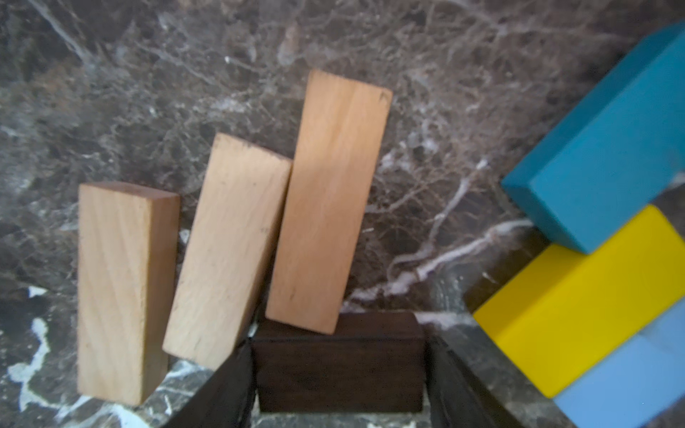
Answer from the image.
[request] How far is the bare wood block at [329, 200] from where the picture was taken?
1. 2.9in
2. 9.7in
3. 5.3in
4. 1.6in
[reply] 1.
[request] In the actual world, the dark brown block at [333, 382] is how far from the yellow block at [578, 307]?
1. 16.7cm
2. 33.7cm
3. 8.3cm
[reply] 3.
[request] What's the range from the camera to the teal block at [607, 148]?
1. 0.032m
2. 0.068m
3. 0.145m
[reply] 2.
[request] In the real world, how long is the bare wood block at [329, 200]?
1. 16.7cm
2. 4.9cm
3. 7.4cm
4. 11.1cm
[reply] 3.
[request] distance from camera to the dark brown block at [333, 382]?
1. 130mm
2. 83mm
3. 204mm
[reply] 2.
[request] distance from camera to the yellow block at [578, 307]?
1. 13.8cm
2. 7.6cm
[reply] 2.
